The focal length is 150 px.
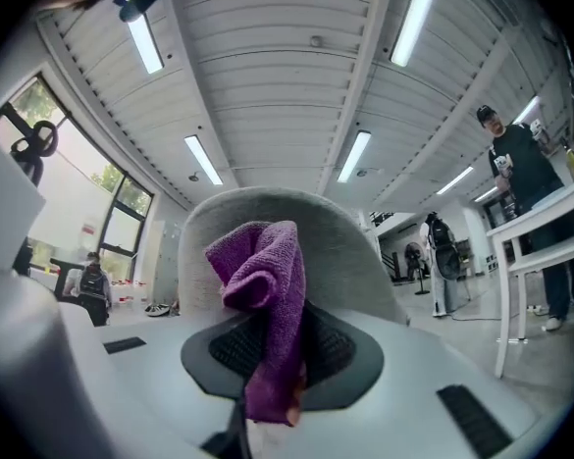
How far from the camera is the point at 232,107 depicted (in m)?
1.699

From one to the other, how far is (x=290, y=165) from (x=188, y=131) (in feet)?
6.546

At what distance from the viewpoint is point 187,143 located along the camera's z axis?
178.1 cm

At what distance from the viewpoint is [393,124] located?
6.080 feet

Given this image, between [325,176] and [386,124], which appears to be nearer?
[386,124]

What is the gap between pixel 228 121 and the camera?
189.8 centimetres

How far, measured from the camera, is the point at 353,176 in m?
3.242

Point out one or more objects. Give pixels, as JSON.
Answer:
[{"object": "cloth", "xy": [270, 303]}]

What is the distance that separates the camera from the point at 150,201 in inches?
112.68

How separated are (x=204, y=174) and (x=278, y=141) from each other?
1843 millimetres

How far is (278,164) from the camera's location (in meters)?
2.887

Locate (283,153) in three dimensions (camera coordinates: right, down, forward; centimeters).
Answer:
(-7.4, -143.0, 261.7)

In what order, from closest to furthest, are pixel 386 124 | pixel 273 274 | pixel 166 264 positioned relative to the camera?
pixel 273 274 < pixel 386 124 < pixel 166 264

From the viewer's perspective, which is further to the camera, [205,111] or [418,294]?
[418,294]

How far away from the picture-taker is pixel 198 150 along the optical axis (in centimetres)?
194.3

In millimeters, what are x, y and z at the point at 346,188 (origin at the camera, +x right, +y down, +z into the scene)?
(1593, -1083, 3733)

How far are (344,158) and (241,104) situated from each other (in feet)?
6.919

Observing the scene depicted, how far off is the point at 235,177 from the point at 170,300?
3.070m
